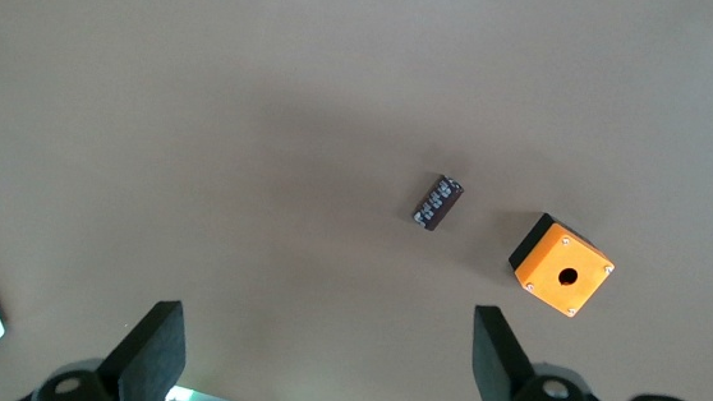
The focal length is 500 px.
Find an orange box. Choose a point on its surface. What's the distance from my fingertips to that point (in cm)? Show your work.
Where the fingertips would meet: at (333, 317), depth: about 16.4 cm
Orange box: at (557, 266), depth: about 53.9 cm
Ahead = object depth - fingertip depth = 53.9 - 16.4 = 37.5 cm
Right of the fingertips: about 22.1 cm
Down from the fingertips: about 8.1 cm
Total distance = sqrt(ahead^2 + right^2 + down^2) = sqrt(37.5^2 + 22.1^2 + 8.1^2) = 44.3 cm
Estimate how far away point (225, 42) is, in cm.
55.1
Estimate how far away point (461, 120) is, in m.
0.565
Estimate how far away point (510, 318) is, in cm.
62.3
